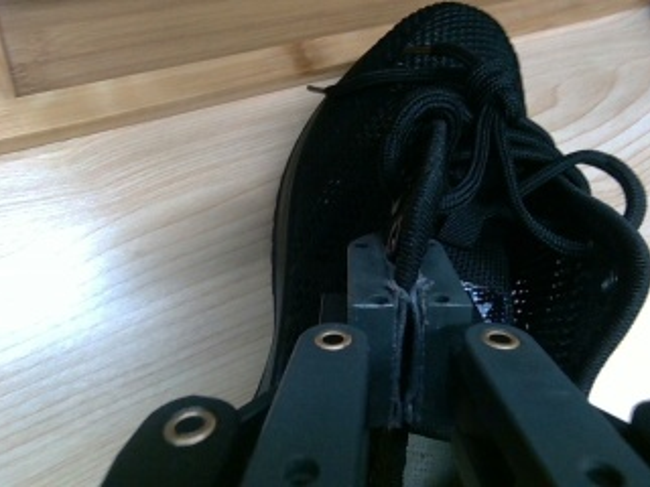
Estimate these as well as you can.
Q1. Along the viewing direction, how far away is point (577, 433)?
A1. Depth: 5 centimetres.

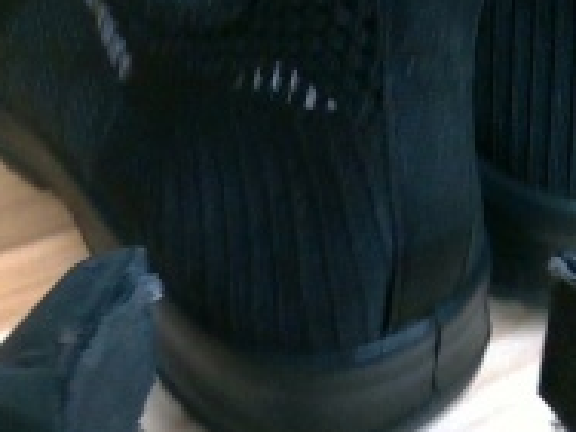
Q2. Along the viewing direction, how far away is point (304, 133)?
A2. Depth: 13 centimetres.

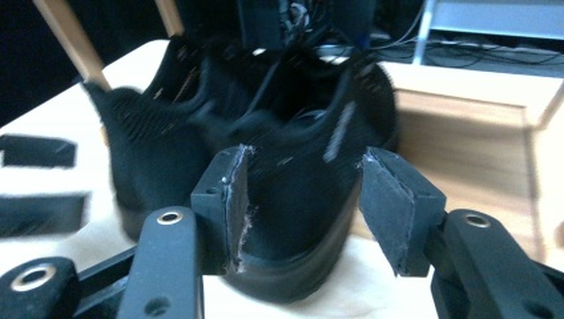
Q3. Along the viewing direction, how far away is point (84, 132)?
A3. Depth: 37 centimetres.

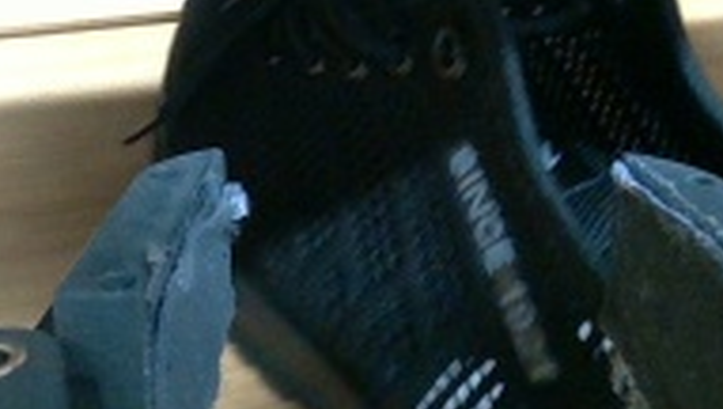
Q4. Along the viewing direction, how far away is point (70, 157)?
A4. Depth: 25 centimetres.

